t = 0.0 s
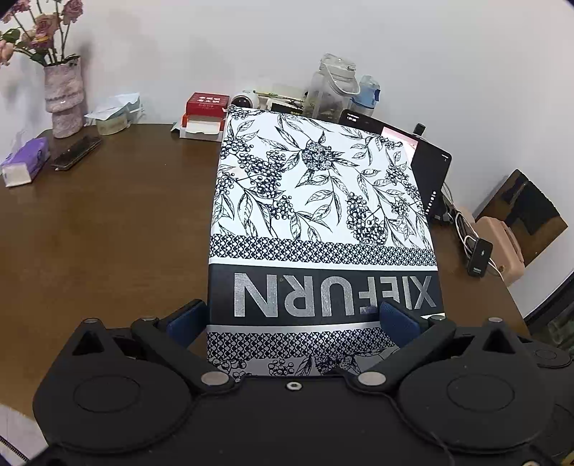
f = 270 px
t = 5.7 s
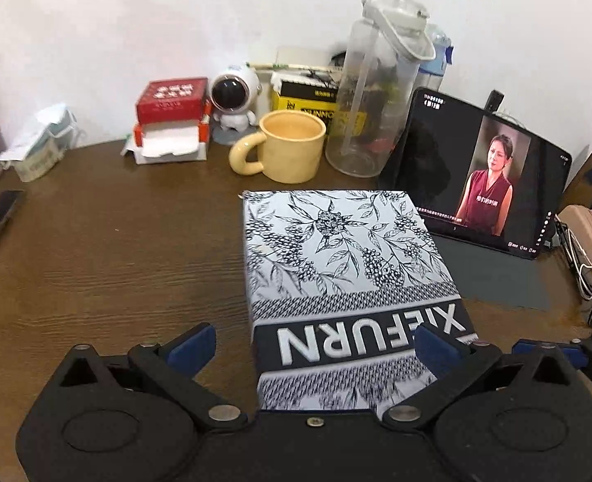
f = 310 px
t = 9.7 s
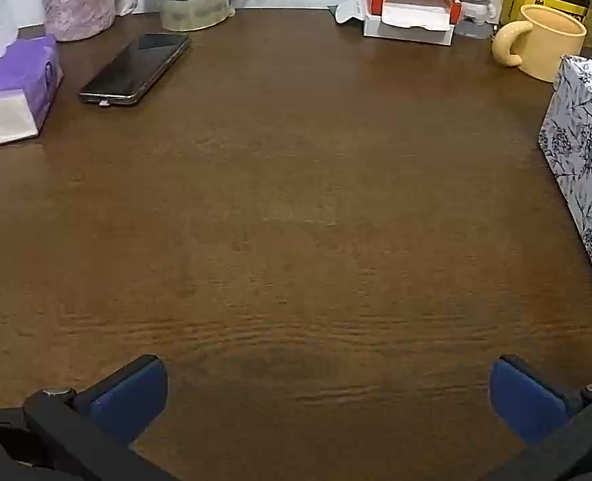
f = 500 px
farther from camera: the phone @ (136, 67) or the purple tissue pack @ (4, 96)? The phone.
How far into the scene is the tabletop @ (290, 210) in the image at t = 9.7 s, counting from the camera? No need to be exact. 15 in.
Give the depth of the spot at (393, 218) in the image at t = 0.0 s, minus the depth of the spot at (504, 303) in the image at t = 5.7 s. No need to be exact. -6 in.
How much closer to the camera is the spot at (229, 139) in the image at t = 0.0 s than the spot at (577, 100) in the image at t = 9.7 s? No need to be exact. 8 in.
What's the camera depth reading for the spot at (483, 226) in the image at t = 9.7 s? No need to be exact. 15 in.
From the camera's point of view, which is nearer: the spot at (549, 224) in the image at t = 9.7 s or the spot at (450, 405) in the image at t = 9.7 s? The spot at (450, 405) in the image at t = 9.7 s.
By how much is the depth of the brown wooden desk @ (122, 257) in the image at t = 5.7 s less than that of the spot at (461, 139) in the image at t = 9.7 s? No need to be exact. 6 in.
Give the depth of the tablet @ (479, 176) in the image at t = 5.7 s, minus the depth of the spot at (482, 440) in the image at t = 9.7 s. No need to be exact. 4 in.
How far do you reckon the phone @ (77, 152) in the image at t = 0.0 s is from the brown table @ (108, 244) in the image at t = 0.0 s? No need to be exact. 13 in.
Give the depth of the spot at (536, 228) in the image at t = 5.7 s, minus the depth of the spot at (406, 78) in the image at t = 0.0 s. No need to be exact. -12 in.
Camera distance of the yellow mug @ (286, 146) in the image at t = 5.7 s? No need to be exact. 15 in.
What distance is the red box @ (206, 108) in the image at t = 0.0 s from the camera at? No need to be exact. 23 in.
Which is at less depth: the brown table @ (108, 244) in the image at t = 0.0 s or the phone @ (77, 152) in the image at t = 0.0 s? The brown table.
